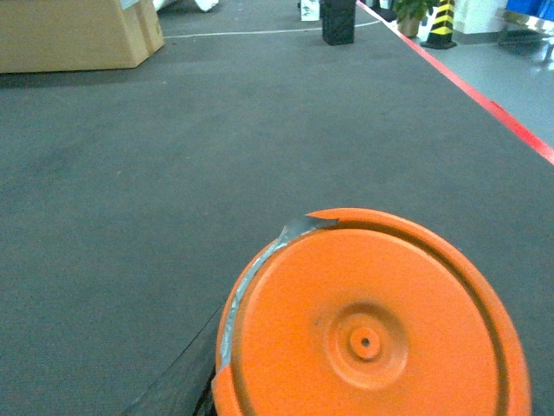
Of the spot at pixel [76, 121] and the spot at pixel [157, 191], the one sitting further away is the spot at pixel [76, 121].
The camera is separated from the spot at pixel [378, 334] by 0.07 meters.
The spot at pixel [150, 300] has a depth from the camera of 0.33 meters.
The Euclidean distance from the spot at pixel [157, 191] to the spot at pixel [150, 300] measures 0.19 meters.
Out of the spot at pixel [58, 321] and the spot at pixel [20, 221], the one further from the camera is the spot at pixel [20, 221].
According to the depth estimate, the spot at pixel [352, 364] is 0.07 meters from the camera.
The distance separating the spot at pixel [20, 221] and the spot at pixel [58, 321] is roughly 0.20 meters.
